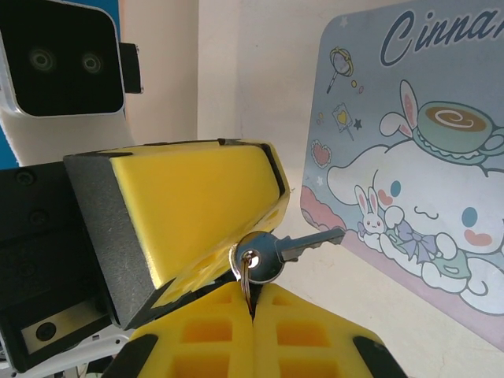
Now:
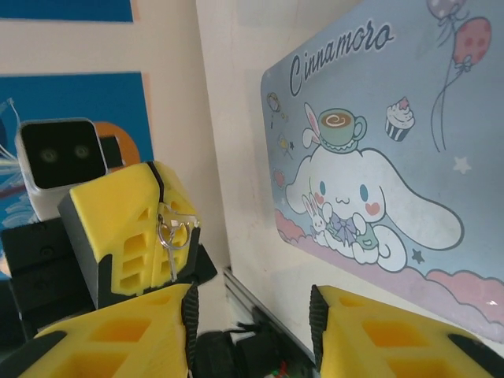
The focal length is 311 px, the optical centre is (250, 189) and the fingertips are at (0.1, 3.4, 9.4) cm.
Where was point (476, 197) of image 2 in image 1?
out of view
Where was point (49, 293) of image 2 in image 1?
[38, 281]
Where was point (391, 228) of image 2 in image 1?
[501, 269]
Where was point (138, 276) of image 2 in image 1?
[185, 286]
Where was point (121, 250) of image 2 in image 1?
[188, 273]
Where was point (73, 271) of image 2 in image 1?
[74, 249]
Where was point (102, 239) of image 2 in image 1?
[171, 256]
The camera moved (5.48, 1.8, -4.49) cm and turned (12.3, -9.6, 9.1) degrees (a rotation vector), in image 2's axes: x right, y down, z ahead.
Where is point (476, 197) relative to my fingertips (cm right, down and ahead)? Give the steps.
In image 1: out of view, so can't triangulate
Depth ≈ 9.8 cm
Right of the camera = (x - centre x) · depth / focal length = (476 - 250) · 9.8 / 311 = 7.1 cm
Down from the camera = (y - centre y) · depth / focal length = (197 - 189) · 9.8 / 311 = 0.3 cm
Offset = (right, down, depth) - fingertips = (7.1, 0.3, 9.8) - (0.1, 3.4, 9.4) = (7.0, -3.1, 0.4) cm
Between the fingers? no
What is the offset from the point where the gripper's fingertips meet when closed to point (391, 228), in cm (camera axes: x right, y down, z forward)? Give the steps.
In image 1: (501, 269)
Lens distortion: small
With the camera's turn undone = (501, 269) rotated by (-12.3, 9.6, -9.1) degrees = (647, 310)
Parallax in x = 647 - 391 = 256 px
Pixels from centre = 647 - 250 = 397 px
Depth = (focal length · move right - pixels from centre · move ahead) / parallax = (311 · 5.48 - 397 · (-4.49)) / 256 = (1704.28 - (-1782.53)) / 256 = 3486.81 / 256 = 13.6 cm
Right of the camera = (x - centre x) · depth / focal length = (391 - 250) · 13.6 / 311 = 6.2 cm
Down from the camera = (y - centre y) · depth / focal length = (228 - 189) · 13.6 / 311 = 1.7 cm
Offset = (right, down, depth) - fingertips = (6.2, 1.7, 13.6) - (0.1, 3.4, 9.4) = (6.1, -1.7, 4.2) cm
Between the fingers? no
